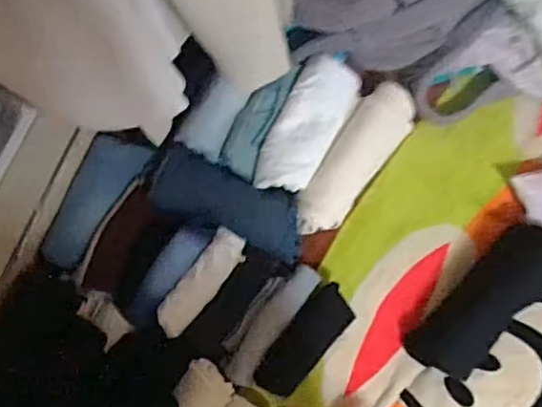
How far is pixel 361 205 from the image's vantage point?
1.106 meters

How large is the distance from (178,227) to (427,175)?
46.5 cm

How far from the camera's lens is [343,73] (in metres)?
1.074

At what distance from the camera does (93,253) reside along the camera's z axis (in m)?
1.082

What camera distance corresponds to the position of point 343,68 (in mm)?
1074

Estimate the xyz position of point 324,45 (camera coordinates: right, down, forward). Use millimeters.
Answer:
(86, -271, 1077)

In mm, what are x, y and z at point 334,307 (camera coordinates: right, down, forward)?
(115, 200, 1113)

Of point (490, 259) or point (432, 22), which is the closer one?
point (432, 22)

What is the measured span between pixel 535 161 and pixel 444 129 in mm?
175

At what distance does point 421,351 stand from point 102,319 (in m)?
0.608

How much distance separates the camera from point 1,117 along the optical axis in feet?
3.033

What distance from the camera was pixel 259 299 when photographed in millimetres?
1094

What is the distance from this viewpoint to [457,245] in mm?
1132

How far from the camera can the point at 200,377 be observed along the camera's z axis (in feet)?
3.437

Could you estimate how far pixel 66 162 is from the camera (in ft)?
3.385

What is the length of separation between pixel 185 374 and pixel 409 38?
704 millimetres

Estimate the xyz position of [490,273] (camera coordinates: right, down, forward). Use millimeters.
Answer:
(395, 135, 1128)

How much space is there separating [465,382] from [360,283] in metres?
0.265

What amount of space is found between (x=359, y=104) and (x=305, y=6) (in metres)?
0.203
